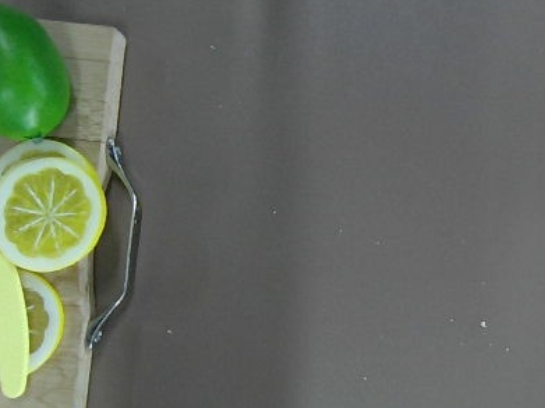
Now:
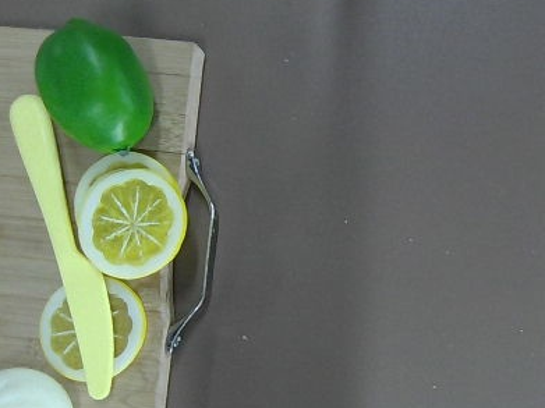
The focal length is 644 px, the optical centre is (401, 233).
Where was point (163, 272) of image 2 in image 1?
[82, 264]
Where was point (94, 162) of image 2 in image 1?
[6, 150]
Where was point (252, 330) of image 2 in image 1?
[178, 324]
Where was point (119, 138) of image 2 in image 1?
[31, 125]
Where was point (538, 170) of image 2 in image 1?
[468, 160]
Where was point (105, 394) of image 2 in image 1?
[20, 392]
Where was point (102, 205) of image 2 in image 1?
[15, 195]
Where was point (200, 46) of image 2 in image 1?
[120, 31]
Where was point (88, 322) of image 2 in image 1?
[1, 317]
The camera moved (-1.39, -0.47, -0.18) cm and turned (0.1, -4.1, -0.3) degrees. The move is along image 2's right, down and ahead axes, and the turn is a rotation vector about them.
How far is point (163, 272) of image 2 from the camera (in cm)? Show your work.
Same point in image 1: (82, 264)
Lens distortion: small
With the camera's turn undone = (82, 264) rotated by (-0.1, 4.1, 0.3) degrees = (137, 263)
Disparity in x = 137 − 163 = -26 px
Pixels from centre = 137 − 401 = -264 px
Depth = (focal length × move right − pixels from centre × move ahead) ÷ disparity = (644 × (-1.39) − (-264) × (-0.18)) ÷ (-26) = (-895.16 − 47.52) ÷ (-26) = -942.68 ÷ (-26) = 36.3 cm
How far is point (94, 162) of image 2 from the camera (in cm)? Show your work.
Same point in image 1: (6, 150)
Lens distortion: small
With the camera's turn undone = (6, 150) rotated by (-0.1, 4.1, 0.3) degrees = (67, 153)
Disparity in x = 67 − 94 = -27 px
Pixels from centre = 67 − 401 = -334 px
Depth = (focal length × move right − pixels from centre × move ahead) ÷ disparity = (644 × (-1.39) − (-334) × (-0.18)) ÷ (-27) = (-895.16 − 60.12) ÷ (-27) = -955.28 ÷ (-27) = 35.4 cm
